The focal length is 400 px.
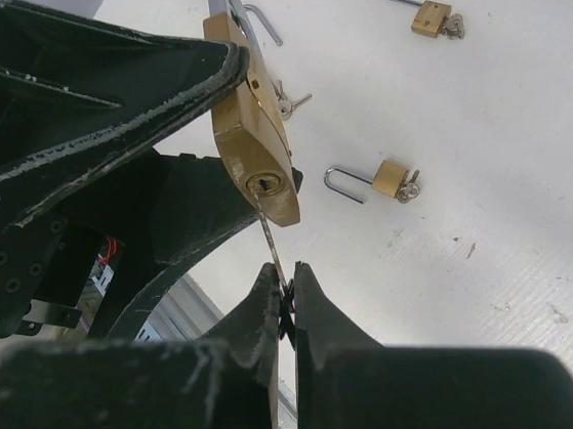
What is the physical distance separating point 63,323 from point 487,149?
1.150 feet

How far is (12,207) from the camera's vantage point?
11.5 centimetres

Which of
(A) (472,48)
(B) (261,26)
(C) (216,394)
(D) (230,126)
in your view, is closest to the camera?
(C) (216,394)

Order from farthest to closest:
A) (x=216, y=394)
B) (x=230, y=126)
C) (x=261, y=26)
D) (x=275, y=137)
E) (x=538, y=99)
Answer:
(x=261, y=26) → (x=538, y=99) → (x=275, y=137) → (x=230, y=126) → (x=216, y=394)

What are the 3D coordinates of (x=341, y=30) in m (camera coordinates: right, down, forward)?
(0.059, -0.197, 0.427)

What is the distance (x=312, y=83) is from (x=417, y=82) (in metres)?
0.112

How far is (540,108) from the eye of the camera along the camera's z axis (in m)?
0.341

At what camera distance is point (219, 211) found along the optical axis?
0.181 m

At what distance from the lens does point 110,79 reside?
0.404 feet

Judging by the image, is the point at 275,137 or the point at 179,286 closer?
the point at 275,137

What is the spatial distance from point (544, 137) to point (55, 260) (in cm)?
37.3

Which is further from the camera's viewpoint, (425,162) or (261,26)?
(261,26)

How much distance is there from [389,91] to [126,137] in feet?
1.106

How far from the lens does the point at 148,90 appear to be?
0.382 ft

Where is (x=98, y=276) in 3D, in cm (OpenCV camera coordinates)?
(-26.7, 8.9, 56.6)

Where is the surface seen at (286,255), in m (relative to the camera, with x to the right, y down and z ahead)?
(0.000, 0.045, 0.436)

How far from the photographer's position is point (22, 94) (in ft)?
0.413

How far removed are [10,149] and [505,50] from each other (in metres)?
0.388

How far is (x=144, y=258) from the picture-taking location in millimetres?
185

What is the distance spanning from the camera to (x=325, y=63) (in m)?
0.432

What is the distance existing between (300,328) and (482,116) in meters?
0.346

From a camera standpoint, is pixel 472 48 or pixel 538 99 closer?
pixel 538 99

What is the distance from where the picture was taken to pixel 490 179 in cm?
35.4
